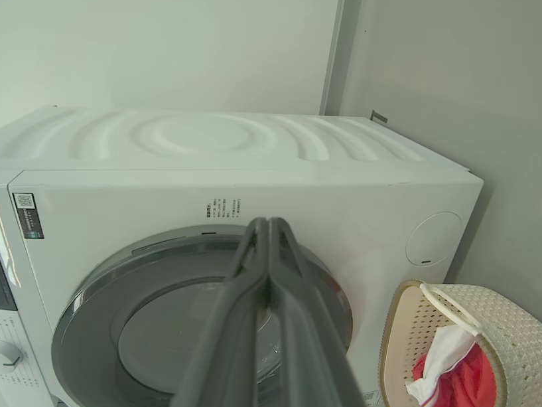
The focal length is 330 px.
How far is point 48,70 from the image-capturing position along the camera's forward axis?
0.653 metres

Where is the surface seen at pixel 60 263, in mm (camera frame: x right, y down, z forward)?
(-217, 62, 326)

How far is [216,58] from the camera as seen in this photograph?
2.385 feet

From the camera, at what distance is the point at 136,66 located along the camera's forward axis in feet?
2.283

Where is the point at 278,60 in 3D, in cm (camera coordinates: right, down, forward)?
(1.7, -33.3, 75.5)

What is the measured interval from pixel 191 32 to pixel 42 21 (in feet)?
0.986

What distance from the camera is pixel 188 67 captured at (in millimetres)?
724

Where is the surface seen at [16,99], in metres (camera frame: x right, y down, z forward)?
(-0.549, -0.224, 0.664)

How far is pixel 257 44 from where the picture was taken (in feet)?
2.393

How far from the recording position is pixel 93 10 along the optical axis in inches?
24.94

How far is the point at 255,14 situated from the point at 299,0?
103mm

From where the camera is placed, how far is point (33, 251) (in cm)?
32.0

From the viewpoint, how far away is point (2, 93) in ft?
2.142

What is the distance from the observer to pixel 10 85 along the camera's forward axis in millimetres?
651
